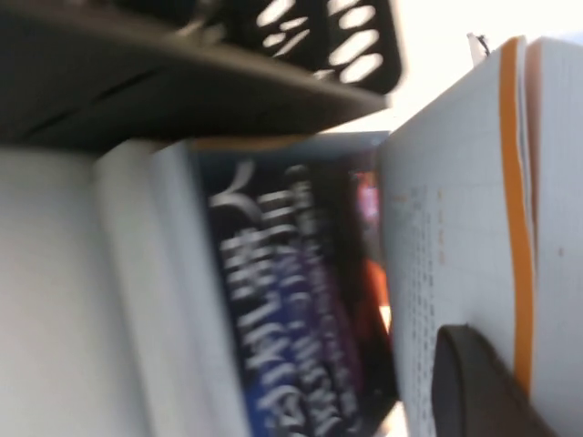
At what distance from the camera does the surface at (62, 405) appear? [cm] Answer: roughly 21.5 cm
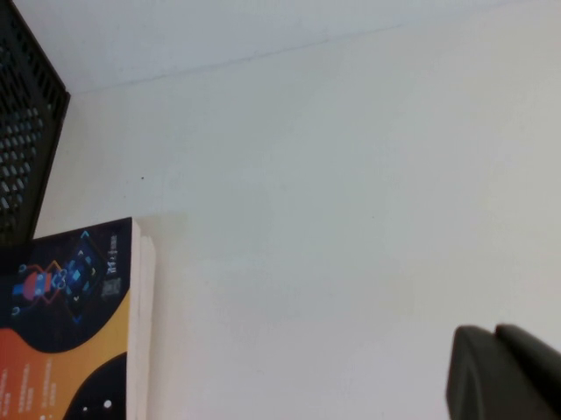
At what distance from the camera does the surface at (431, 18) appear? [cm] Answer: roughly 59.4 cm
